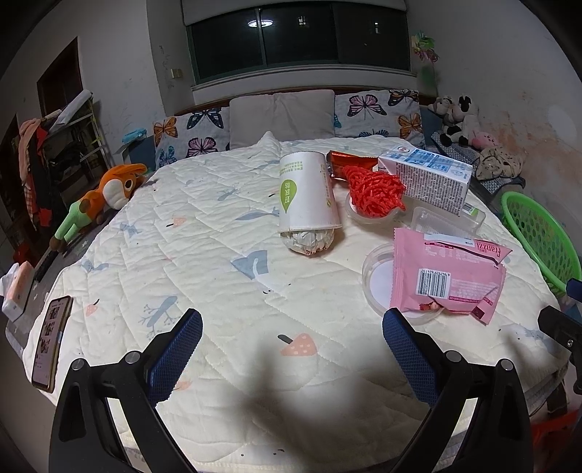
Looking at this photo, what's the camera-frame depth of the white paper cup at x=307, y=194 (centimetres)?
21.8 centimetres
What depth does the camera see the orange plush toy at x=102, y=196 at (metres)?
0.398 metres
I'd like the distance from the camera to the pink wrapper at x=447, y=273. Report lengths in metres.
0.155 metres
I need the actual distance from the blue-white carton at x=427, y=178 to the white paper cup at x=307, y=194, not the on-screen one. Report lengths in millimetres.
128 millimetres
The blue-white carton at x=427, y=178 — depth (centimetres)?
19.1 centimetres
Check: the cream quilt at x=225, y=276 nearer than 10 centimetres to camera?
No
